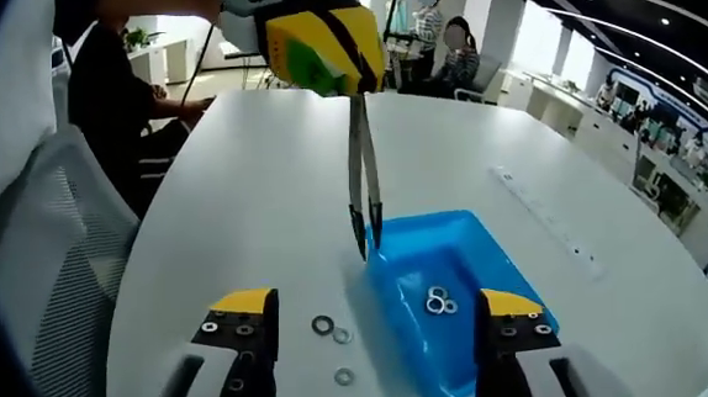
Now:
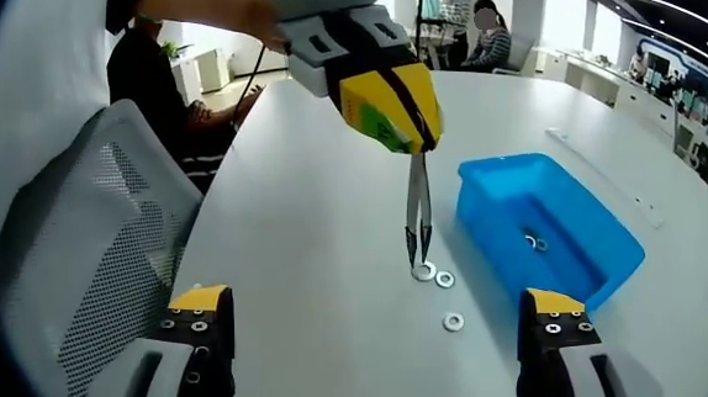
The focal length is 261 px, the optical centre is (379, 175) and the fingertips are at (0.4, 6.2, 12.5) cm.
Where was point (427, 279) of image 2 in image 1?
[325, 332]
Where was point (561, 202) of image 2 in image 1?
[478, 261]
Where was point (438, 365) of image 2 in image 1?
out of view
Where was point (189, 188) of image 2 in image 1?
[127, 213]
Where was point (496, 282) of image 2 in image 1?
[393, 342]
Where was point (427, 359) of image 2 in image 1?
out of view
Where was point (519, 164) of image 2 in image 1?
[436, 223]
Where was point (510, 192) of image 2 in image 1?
[426, 248]
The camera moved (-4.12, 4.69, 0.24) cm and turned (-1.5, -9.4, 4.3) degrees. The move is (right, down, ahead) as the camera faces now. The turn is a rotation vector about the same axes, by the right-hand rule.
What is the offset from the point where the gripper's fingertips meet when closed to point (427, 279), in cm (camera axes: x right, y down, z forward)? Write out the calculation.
Match in image 1: (325, 332)
Lens distortion: too large to triangulate
Depth by eye ≈ 18.9 cm
Right of the camera ≈ 3.8 cm
Down from the camera ≈ 8.0 cm
Offset = (right, down, depth) - fingertips = (3.8, 8.0, 18.9) - (0.4, 6.2, 12.5) = (3.4, 1.8, 6.4) cm
Would the fingertips close on that exact spot? no
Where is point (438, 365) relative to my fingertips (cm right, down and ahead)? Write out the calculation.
Match in image 1: out of view, so can't triangulate
Depth by eye ≈ 13.1 cm
Right of the camera ≈ 3.8 cm
Down from the camera ≈ 12.1 cm
Offset = (right, down, depth) - fingertips = (3.8, 12.1, 13.1) - (0.4, 6.2, 12.5) = (3.4, 5.9, 0.6) cm
Would the fingertips close on that exact spot? no
